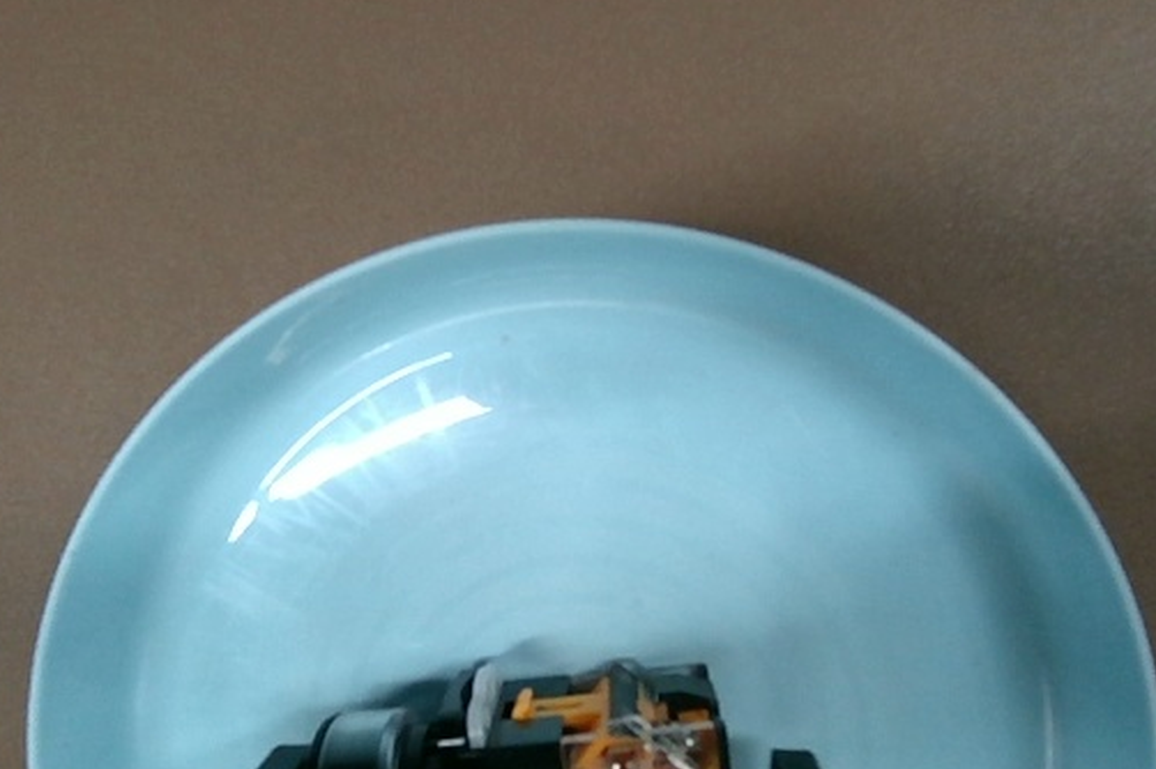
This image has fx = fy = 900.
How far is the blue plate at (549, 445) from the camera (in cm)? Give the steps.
Physical span ≈ 17.2 cm
Edges: (44, 618), (1138, 618)
Span in the image = 1138 - 44 = 1094 px
Distance = focal length · physical span / span in the image = 900 · 17.2 / 1094 = 14.1 cm
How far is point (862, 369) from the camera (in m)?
0.139
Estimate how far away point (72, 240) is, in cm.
15.7
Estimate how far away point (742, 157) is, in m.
0.149
